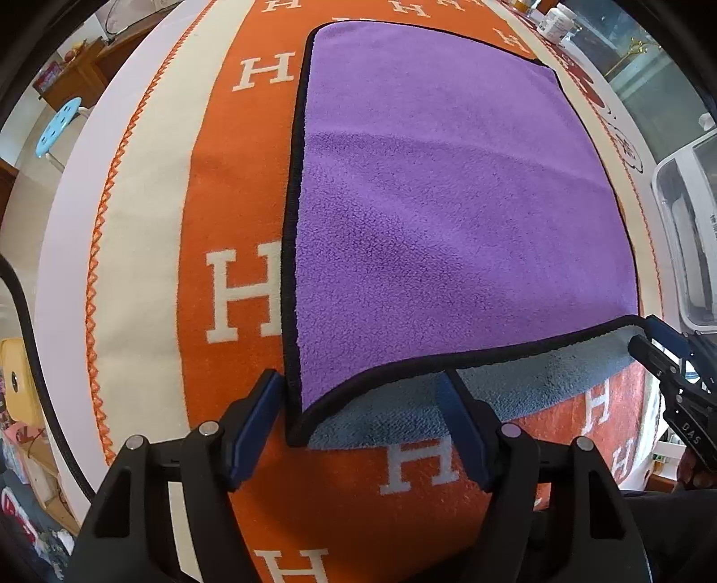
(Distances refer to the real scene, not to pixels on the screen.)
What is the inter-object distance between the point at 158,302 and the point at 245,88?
15.6 centimetres

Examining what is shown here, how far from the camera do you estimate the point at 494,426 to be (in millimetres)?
67

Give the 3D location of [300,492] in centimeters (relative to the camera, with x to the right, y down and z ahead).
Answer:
(-2.9, 9.6, 11.5)

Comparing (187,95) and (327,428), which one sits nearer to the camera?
(327,428)

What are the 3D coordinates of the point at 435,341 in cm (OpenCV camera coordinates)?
(3.7, 1.8, 12.6)

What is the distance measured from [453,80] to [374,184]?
5.24 inches

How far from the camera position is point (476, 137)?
0.481 feet

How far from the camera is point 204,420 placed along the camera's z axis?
0.377 ft

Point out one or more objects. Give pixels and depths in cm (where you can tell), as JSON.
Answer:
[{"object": "light-blue stool", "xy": [60, 128]}, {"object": "orange cloth", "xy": [233, 188], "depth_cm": 13.0}, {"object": "pale floor", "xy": [22, 197]}]

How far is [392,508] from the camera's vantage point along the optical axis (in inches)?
4.68

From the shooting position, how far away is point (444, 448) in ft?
0.411

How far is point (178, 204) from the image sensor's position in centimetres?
12.6

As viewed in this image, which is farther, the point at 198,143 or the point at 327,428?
the point at 198,143

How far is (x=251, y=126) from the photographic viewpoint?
136mm

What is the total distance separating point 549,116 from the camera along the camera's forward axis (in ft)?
0.537

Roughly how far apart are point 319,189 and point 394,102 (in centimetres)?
8.6

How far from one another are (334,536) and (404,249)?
0.161 m
